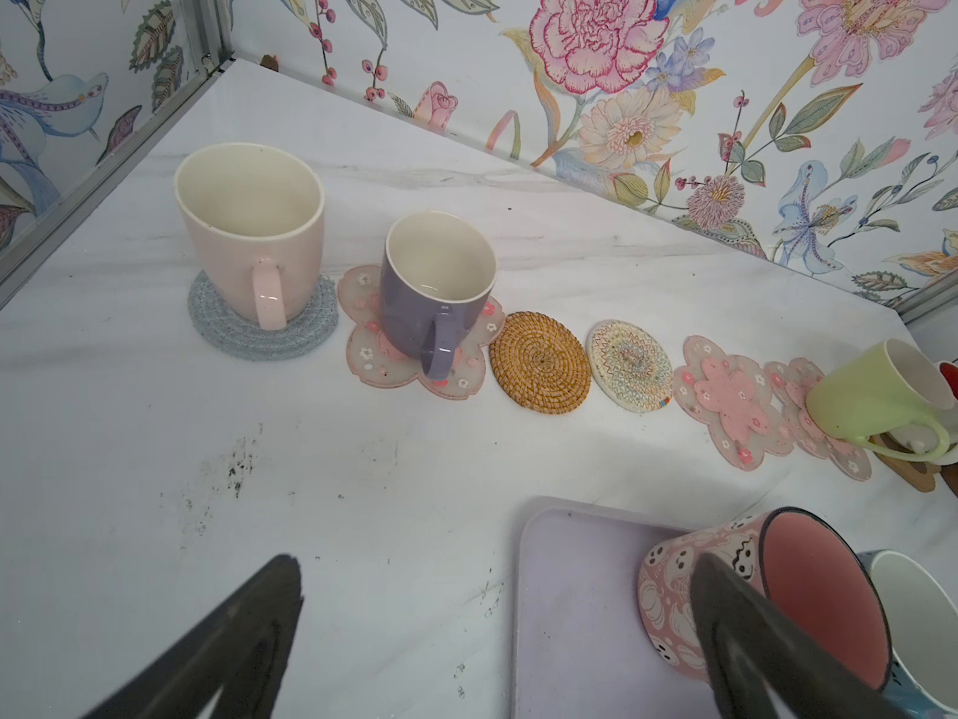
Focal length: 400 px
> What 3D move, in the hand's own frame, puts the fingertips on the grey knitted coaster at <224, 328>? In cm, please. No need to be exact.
Left by 20 cm, down by 4 cm, forward by 22 cm
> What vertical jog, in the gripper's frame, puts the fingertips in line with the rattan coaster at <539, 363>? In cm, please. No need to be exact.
Down by 10 cm
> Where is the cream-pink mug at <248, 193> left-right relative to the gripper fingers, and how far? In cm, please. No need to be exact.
Left by 17 cm
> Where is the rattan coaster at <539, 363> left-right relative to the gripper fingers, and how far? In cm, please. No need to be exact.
Right by 5 cm
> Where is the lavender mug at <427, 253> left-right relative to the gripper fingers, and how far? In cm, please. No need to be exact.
Left by 5 cm
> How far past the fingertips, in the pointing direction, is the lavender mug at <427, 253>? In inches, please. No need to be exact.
11 in
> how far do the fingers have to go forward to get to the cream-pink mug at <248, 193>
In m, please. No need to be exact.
0.24 m
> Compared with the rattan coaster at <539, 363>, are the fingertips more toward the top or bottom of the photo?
Bottom
